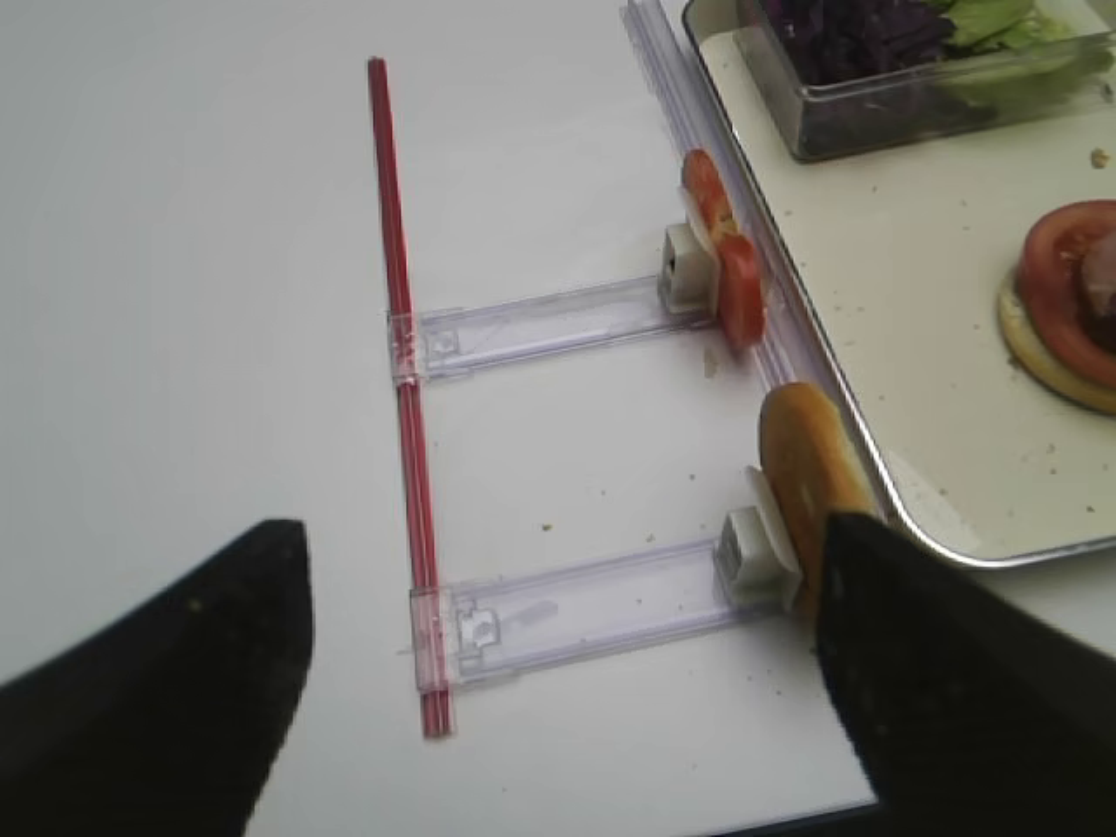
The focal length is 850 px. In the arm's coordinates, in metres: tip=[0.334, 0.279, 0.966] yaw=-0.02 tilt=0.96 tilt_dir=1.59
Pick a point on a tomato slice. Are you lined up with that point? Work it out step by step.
Tomato slice: pixel (1055, 244)
Spot straight below the gripper: (587, 795)
Offset right in the image ≈ 0.209 m
Offset up in the image ≈ 0.210 m
Image right, in the arm's axes = (cos(yaw), sin(yaw)) = (cos(-0.02), sin(-0.02)) = (1.000, -0.020)
Image up, in the arm's axes = (-sin(yaw), cos(yaw)) = (0.020, 1.000)
Move = offset right × image right + offset up × image up = 0.209 × (1.000, -0.020) + 0.210 × (0.020, 1.000) = (0.213, 0.206) m
Goal = tip + move = (0.334, 0.279) + (0.213, 0.206) = (0.547, 0.485) m
Distance to move = √(0.213² + 0.206²) = 0.296 m
Lined up (within 0.02 m)? 0.296 ≥ 0.02, so no
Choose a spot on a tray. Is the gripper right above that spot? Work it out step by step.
Tray: pixel (994, 469)
Spot straight below the gripper: (587, 795)
Offset right in the image ≈ 0.169 m
Offset up in the image ≈ 0.117 m
Image right, in the arm's axes = (cos(yaw), sin(yaw)) = (cos(-0.02), sin(-0.02)) = (1.000, -0.020)
Image up, in the arm's axes = (-sin(yaw), cos(yaw)) = (0.020, 1.000)
Move = offset right × image right + offset up × image up = 0.169 × (1.000, -0.020) + 0.117 × (0.020, 1.000) = (0.171, 0.114) m
Goal = tip + move = (0.334, 0.279) + (0.171, 0.114) = (0.505, 0.393) m
Distance to move = √(0.171² + 0.114²) = 0.206 m
Lined up (within 0.02 m)? 0.206 ≥ 0.02, so no
